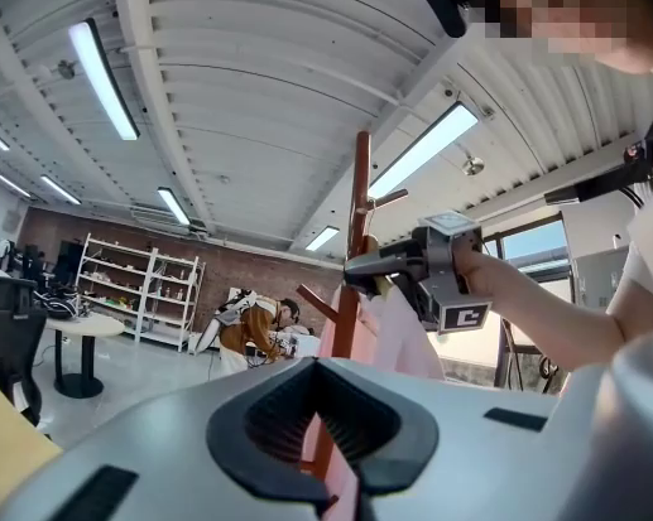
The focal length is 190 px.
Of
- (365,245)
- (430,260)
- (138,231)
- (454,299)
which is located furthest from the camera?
(138,231)

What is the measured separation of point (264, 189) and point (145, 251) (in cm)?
309.1

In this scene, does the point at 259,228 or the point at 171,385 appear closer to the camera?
the point at 171,385

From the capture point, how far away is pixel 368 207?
354mm

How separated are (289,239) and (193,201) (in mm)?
2090

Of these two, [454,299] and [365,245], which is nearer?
[454,299]

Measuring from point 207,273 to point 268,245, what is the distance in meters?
1.554

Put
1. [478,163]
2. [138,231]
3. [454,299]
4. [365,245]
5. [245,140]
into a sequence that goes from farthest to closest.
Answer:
1. [138,231]
2. [245,140]
3. [478,163]
4. [365,245]
5. [454,299]

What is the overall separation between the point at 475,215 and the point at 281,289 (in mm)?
4128

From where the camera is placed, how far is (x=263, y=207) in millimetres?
3118

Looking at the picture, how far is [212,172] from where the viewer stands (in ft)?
7.312

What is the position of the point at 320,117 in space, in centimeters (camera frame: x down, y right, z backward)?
(-125.3, -4.1, -147.5)

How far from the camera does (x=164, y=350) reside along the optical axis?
278.2 centimetres

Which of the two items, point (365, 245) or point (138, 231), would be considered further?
point (138, 231)

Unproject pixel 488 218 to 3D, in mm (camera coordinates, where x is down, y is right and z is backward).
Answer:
(-597, 2249, -2238)

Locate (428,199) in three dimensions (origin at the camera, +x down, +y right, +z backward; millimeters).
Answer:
(-844, 1415, -2459)

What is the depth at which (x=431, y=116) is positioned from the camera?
4.221 ft

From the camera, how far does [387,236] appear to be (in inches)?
150.31

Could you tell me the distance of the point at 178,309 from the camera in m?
3.320

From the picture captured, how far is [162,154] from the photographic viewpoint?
180.0cm

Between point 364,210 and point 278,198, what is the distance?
275.1 cm

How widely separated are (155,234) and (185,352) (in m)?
2.714

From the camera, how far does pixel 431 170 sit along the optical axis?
192.7cm
